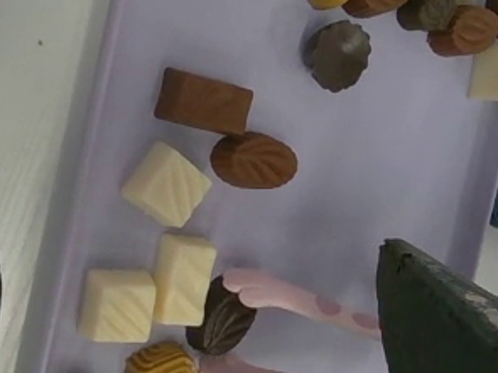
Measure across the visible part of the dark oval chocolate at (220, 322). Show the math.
True size: about 2.8 cm
Endpoints: (204, 353), (236, 294)
Size in the image = sqrt((236 - 204)^2 + (353 - 294)^2) = 67 px
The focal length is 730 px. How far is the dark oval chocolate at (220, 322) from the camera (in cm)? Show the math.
Depth = focal length * true size / size in the image = 730 * 2.8 / 67 = 30.5 cm
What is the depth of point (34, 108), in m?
0.268
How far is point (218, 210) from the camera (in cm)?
30.8
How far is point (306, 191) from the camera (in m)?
0.329
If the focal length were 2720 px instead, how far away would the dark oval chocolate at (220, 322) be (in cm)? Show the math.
Depth = focal length * true size / size in the image = 2720 * 2.8 / 67 = 113.7 cm
